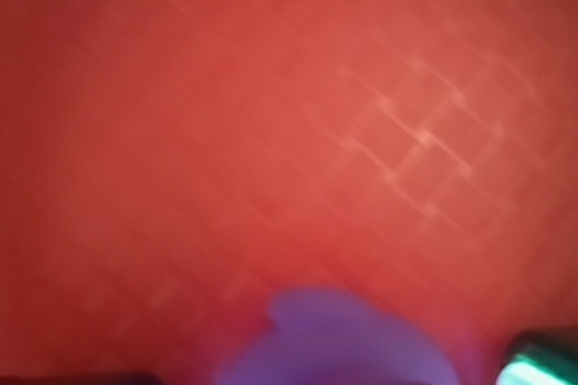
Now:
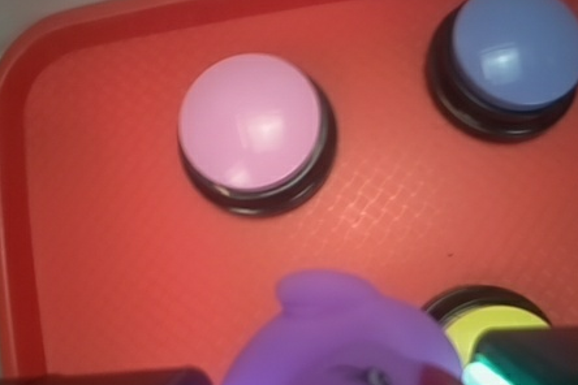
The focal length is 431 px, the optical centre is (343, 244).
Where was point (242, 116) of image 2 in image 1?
out of view
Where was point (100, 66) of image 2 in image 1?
out of view
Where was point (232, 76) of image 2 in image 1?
out of view
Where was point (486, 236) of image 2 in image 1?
out of view
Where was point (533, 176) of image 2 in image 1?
out of view
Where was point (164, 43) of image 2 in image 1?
out of view
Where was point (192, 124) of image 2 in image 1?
out of view
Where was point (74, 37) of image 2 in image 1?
out of view
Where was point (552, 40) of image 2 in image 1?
out of view
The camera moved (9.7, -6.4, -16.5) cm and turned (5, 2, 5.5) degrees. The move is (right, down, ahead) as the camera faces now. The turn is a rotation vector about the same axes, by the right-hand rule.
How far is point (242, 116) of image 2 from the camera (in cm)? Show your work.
Match in image 1: out of view, so can't triangulate
Estimated depth ≈ 23.2 cm
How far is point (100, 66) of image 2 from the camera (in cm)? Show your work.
Match in image 1: out of view, so can't triangulate
Estimated depth ≈ 27.7 cm
